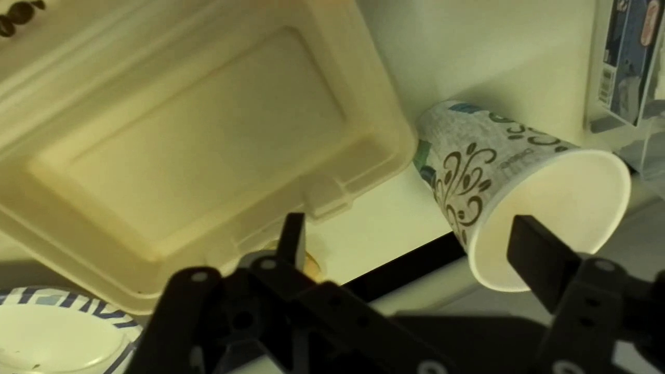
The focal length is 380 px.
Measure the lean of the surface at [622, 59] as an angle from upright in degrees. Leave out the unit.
2
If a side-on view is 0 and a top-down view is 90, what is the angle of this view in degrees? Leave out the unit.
55
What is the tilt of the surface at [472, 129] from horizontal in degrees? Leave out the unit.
84
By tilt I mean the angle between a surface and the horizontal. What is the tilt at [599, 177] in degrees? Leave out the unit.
39
